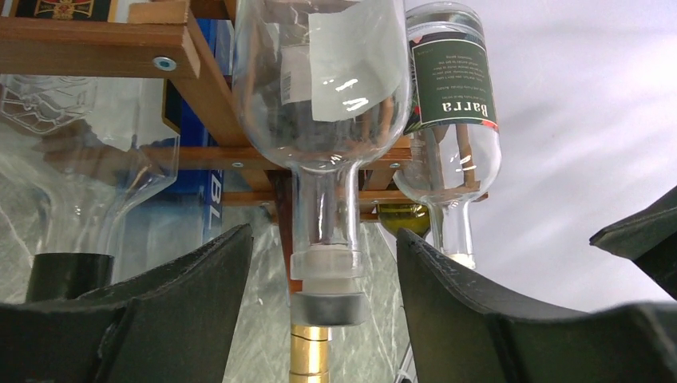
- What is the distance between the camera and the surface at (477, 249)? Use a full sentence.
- Seen from the camera, the surface at (477, 249) lies at a depth of 0.605 meters.
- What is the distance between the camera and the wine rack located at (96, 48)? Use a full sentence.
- Seen from the camera, the wine rack located at (96, 48) lies at a depth of 0.115 meters.
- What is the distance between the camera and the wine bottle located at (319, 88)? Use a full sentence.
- Seen from the camera, the wine bottle located at (319, 88) lies at a depth of 0.147 meters.
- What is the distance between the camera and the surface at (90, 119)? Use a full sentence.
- Seen from the camera, the surface at (90, 119) lies at a depth of 0.148 meters.
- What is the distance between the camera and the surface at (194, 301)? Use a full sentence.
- Seen from the camera, the surface at (194, 301) lies at a depth of 0.089 meters.
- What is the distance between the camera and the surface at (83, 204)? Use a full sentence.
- Seen from the camera, the surface at (83, 204) lies at a depth of 0.154 meters.
